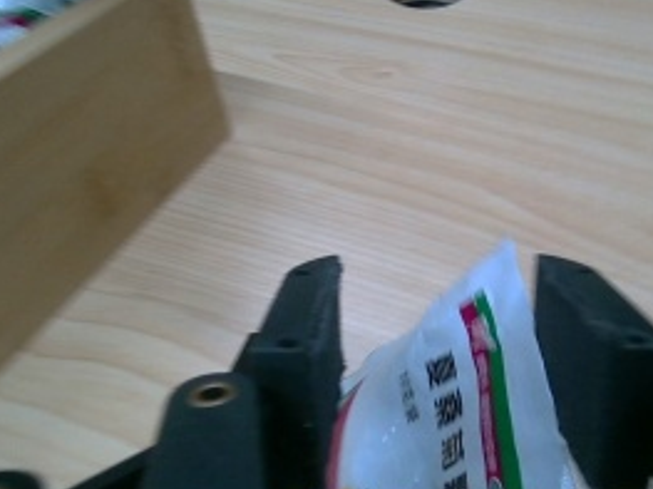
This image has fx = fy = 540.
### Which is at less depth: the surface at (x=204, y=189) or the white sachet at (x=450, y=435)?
white sachet at (x=450, y=435)

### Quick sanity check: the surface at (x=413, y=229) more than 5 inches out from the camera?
Yes

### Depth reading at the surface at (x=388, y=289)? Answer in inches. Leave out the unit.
7.3

